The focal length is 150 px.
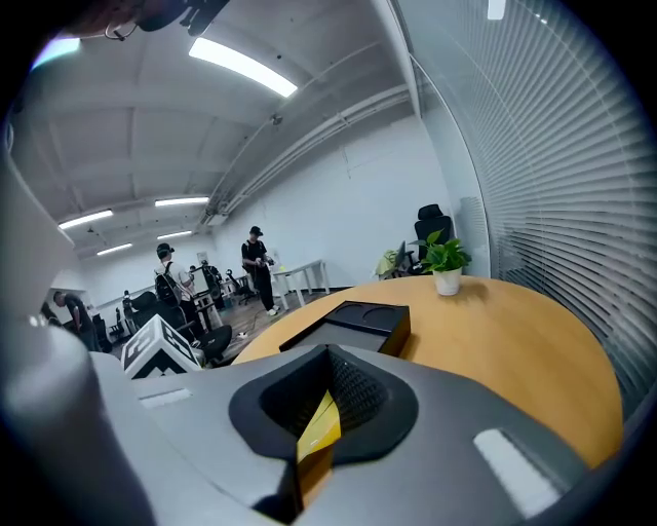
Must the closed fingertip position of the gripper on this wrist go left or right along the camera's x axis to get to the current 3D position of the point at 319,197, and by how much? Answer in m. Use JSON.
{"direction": "left", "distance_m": 0.167}

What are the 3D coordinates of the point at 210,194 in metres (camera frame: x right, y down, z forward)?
(-3.732, -2.204, 3.982)

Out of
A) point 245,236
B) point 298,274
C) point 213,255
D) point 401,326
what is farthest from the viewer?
point 213,255

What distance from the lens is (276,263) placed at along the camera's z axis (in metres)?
3.91

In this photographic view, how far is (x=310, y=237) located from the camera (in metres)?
3.20

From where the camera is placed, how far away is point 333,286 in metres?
3.20

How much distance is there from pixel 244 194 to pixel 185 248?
4174 millimetres

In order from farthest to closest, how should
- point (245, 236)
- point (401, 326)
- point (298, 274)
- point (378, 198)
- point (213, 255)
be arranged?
point (213, 255), point (245, 236), point (298, 274), point (378, 198), point (401, 326)

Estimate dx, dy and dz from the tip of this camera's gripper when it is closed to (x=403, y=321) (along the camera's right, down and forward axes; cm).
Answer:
(17.7, 7.6, 21.4)

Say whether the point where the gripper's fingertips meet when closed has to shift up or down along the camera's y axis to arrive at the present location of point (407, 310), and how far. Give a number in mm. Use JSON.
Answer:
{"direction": "down", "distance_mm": 59}

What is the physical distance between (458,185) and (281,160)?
8.883 feet

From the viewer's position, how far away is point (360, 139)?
215.6cm

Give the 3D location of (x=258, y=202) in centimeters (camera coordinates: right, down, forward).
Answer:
(-190.2, -165.3, 381.3)

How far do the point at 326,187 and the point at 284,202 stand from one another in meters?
1.15

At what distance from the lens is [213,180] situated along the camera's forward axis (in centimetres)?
342.1

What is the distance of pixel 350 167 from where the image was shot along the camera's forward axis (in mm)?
2390

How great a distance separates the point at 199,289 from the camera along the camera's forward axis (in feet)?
7.31

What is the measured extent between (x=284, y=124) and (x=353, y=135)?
4.817 feet

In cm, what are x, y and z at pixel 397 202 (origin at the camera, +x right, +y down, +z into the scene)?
(104.5, -92.9, 214.9)

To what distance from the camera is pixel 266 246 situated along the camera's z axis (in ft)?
13.21

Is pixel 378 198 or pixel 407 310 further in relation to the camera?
pixel 378 198

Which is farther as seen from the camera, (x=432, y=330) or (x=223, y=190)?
(x=223, y=190)

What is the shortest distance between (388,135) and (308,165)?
1.60 m

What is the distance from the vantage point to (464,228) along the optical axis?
1267mm

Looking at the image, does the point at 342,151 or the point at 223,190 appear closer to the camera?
the point at 342,151

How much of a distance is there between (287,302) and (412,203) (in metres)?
2.92

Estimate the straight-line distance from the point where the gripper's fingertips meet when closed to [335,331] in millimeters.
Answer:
280
